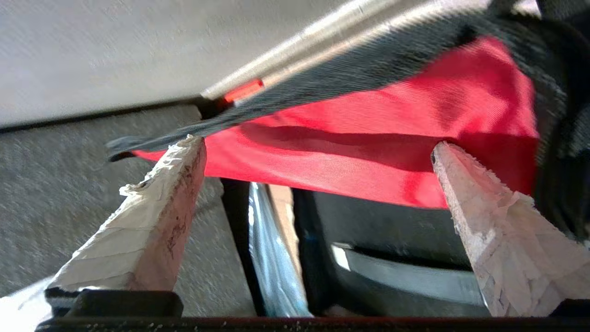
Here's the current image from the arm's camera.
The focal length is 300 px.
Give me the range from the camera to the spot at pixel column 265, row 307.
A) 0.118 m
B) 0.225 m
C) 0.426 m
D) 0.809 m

D) 0.809 m

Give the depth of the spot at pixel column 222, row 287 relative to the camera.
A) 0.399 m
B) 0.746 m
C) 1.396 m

B) 0.746 m

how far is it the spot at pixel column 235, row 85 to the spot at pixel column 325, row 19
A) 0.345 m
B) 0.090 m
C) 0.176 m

A) 0.345 m

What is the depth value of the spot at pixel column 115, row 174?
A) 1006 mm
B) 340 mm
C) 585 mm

C) 585 mm

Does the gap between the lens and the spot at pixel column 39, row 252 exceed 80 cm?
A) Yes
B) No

B) No

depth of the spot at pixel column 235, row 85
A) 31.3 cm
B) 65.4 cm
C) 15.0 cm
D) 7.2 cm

B) 65.4 cm

